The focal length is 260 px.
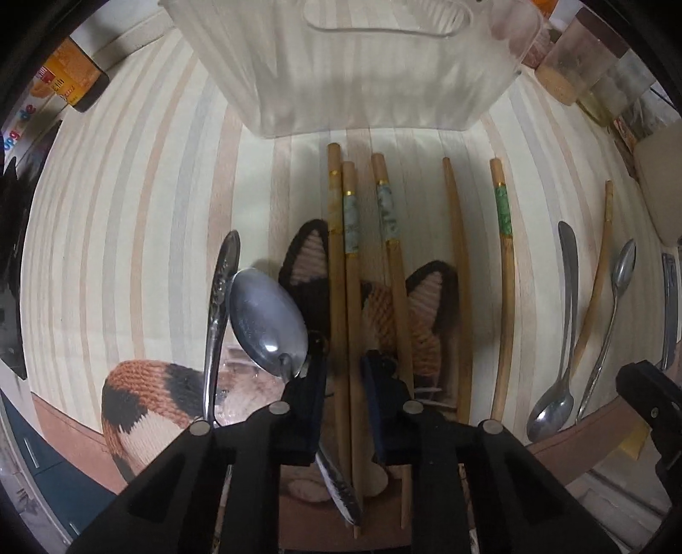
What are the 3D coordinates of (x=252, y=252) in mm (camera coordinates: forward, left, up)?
(129, 47, 19)

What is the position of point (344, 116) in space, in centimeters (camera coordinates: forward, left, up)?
(12.1, -0.1, 9.5)

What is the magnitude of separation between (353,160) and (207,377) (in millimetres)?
144

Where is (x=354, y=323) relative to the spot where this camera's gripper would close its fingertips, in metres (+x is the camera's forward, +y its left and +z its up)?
(-0.005, -0.006, 0.018)

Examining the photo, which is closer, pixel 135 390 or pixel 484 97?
pixel 484 97

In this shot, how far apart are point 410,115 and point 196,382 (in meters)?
0.195

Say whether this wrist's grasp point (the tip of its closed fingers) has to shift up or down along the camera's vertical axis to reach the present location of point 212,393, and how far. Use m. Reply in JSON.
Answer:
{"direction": "down", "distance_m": 0.023}

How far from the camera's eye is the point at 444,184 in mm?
131

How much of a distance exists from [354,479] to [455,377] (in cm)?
8.0

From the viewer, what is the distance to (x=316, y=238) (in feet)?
0.425

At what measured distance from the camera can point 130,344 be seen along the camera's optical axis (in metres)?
0.126

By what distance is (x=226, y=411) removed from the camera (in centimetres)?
12.3

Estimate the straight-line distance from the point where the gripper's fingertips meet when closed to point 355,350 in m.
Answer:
0.010

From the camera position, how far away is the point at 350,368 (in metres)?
0.124

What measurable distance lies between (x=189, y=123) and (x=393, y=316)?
0.623 ft

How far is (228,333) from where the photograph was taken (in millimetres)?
126

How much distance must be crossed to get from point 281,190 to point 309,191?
0.015 metres

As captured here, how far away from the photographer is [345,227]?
0.129 metres

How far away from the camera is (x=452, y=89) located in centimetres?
9.5

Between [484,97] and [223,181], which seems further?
[223,181]

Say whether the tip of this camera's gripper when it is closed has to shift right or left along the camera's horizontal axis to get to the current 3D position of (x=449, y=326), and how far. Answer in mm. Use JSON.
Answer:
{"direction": "right", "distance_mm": 55}

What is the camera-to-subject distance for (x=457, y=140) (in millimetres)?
133

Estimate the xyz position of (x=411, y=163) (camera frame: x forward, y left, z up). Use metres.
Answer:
(0.132, -0.039, 0.071)

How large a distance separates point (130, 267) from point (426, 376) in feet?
0.633
